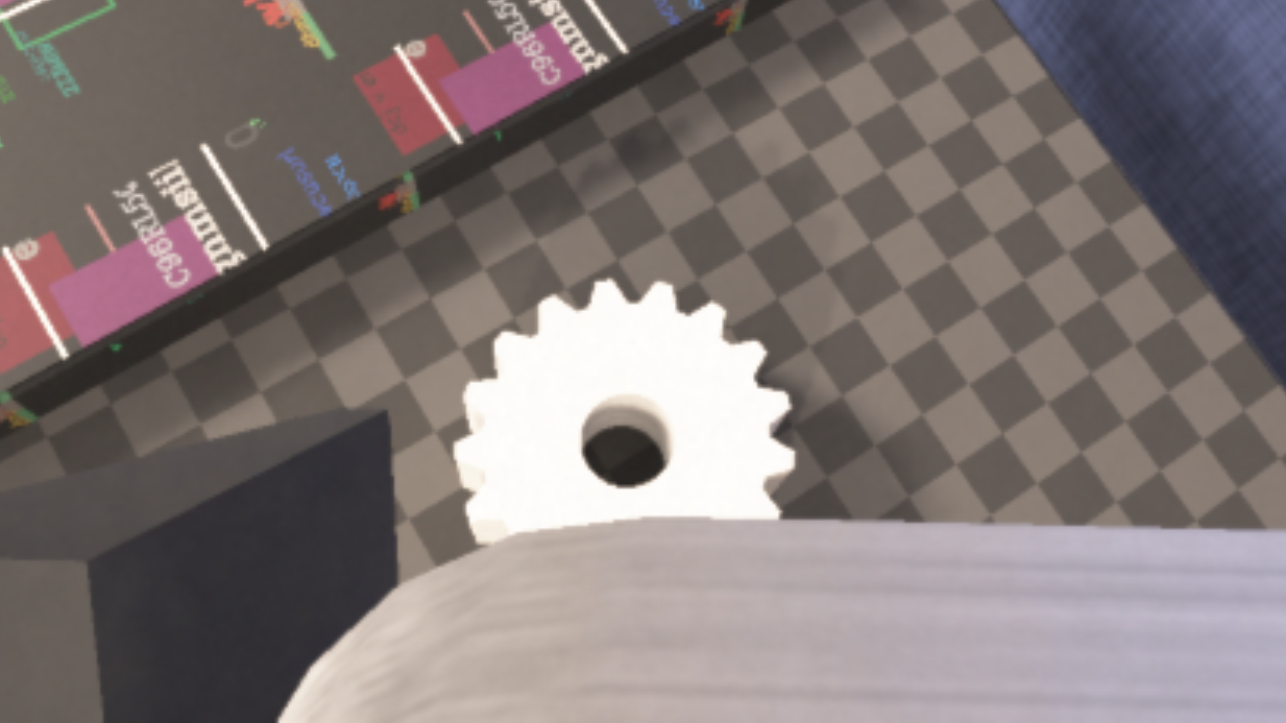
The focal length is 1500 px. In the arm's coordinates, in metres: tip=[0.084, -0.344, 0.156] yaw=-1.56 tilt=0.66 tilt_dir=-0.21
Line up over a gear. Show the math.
Gear: pixel (621, 386)
Where the gripper would land if lowered vertically: (794, 616)
Gap right in the picture ~ -0.025 m
Gap up in the picture ~ 0.025 m
Picture right, in the arm's axes = (cos(yaw), sin(yaw)) = (cos(-1.56), sin(-1.56)) = (0.011, -1.000)
Picture up, in the arm's axes = (-sin(yaw), cos(yaw)) = (1.000, 0.011)
Move = gap right * picture right + gap up * picture up = -0.025 * (0.011, -1.000) + 0.025 * (1.000, 0.011) = (0.025, 0.025) m
Target = tip + move = (0.084, -0.344) + (0.025, 0.025) = (0.109, -0.319) m
Distance to move = sqrt(0.025**2 + 0.025**2) = 0.035 m
Lined up to begin with (within 0.02 m)? 0.035 >= 0.02, so no
